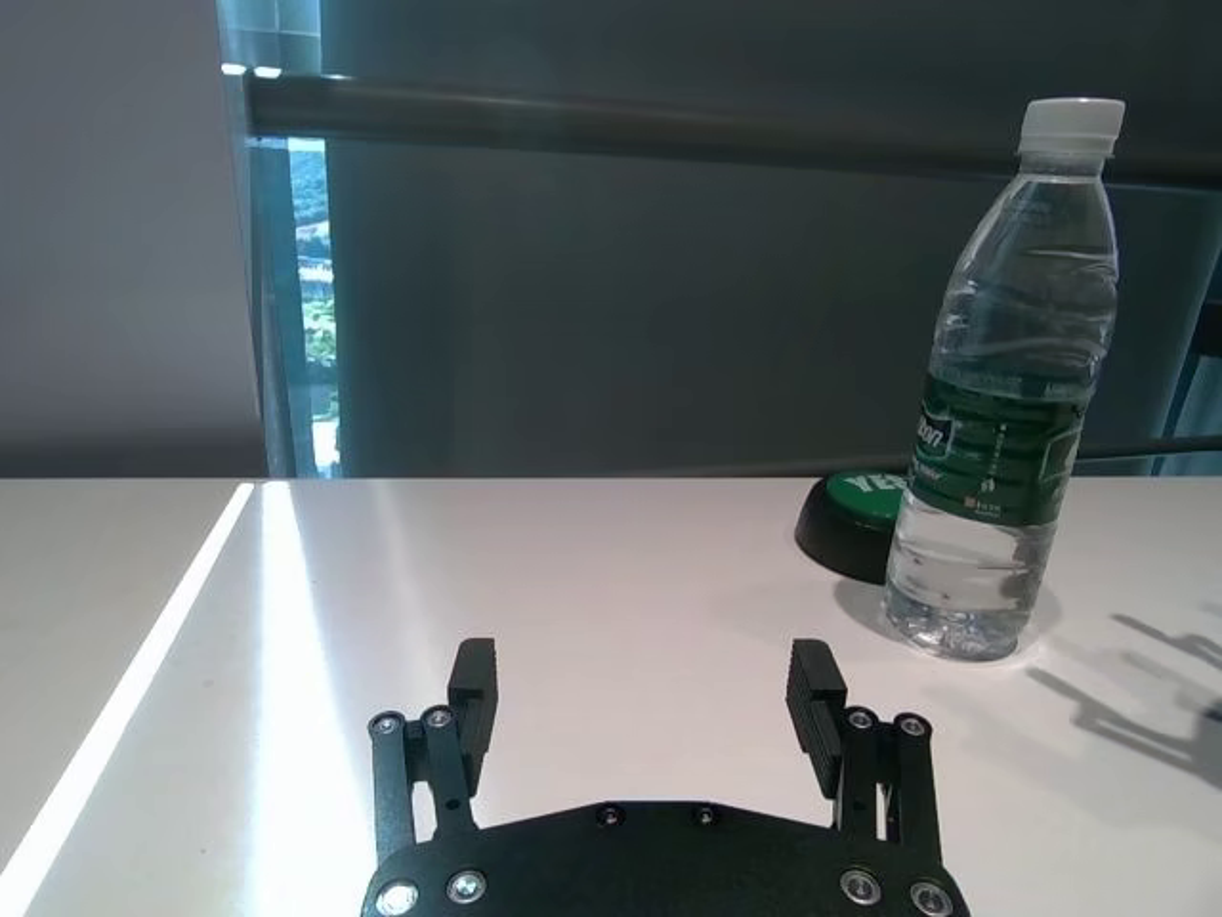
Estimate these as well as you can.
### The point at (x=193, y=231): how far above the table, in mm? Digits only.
140

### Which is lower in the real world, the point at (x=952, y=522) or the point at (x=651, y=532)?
point at (x=651, y=532)

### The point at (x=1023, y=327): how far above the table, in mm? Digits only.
144

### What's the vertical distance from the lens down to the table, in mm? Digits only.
189

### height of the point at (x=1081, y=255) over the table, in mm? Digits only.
170

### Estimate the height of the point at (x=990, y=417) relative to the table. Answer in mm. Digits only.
108

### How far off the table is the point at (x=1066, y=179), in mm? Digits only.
195

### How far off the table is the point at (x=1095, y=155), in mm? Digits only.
203

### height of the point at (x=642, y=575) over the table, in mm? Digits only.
0

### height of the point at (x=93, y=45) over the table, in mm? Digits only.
235

